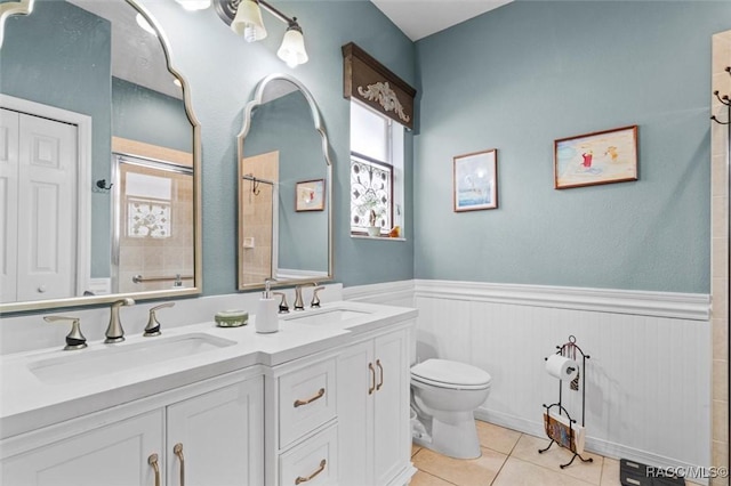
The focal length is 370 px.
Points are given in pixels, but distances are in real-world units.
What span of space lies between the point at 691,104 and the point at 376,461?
2284mm

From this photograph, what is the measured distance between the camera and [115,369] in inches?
43.3

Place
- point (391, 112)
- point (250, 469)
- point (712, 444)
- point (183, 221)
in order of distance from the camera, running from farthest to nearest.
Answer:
1. point (391, 112)
2. point (712, 444)
3. point (183, 221)
4. point (250, 469)

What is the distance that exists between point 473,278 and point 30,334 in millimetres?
2272

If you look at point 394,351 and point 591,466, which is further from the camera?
point 591,466

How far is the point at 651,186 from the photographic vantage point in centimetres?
195

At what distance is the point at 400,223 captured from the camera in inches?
109

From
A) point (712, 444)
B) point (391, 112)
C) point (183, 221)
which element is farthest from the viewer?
point (391, 112)

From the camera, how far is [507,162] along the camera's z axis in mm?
2426

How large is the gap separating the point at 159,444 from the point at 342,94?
1.93 meters

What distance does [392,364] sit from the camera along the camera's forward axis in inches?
63.9

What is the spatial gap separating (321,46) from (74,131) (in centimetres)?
134

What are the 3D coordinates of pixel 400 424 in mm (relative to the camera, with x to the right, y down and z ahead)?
(159, 832, 1681)

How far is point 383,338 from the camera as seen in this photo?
5.10 ft

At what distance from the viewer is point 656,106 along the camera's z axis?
1940 millimetres

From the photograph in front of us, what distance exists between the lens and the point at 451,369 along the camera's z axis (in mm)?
2207

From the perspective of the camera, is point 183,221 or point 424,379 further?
point 424,379

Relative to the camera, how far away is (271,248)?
1.76m

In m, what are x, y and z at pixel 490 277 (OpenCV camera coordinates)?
(0.84, 0.23, 2.48)

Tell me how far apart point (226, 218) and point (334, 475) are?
107 centimetres

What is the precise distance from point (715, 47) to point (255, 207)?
7.69 ft

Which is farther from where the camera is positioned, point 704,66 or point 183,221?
point 704,66

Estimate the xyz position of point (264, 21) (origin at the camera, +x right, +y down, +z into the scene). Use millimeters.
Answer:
(-480, -1056, 1750)
